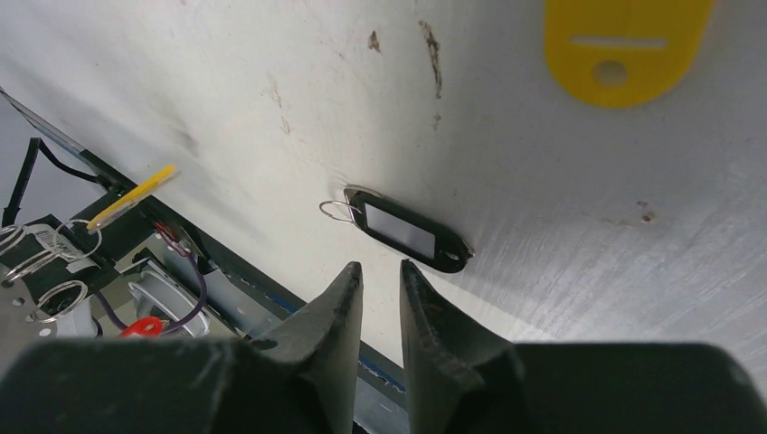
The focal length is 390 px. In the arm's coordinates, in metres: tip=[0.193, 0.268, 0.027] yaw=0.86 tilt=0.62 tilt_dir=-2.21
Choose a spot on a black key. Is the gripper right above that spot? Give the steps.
Black key: at (411, 233)
Where the gripper would land: (392, 252)
Error right in the image ≈ 0.007 m
Error up in the image ≈ 0.018 m
Image right, in the arm's axes = (cos(yaw), sin(yaw)) = (cos(0.86), sin(0.86)) = (0.652, 0.758)
Image up, in the arm's axes = (-sin(yaw), cos(yaw)) = (-0.758, 0.652)
Move = error right * image right + error up * image up = 0.007 * (0.652, 0.758) + 0.018 * (-0.758, 0.652) = (-0.009, 0.017) m
Target = tip + move = (0.193, 0.268) + (-0.009, 0.017) = (0.184, 0.285) m
Length of the move = sqrt((-0.009)^2 + 0.017^2) = 0.019 m
Lined up (within 0.02 m)? 0.019 < 0.02, so yes
